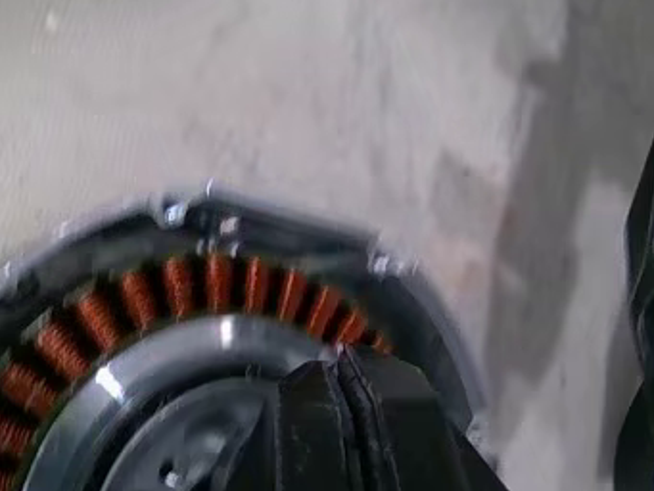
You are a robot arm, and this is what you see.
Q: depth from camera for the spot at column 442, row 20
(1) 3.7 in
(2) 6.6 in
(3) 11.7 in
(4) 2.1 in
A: 2
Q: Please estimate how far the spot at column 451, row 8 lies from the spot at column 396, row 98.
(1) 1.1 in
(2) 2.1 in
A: 1
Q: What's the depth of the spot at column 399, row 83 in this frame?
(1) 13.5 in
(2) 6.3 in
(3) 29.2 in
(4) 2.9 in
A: 2
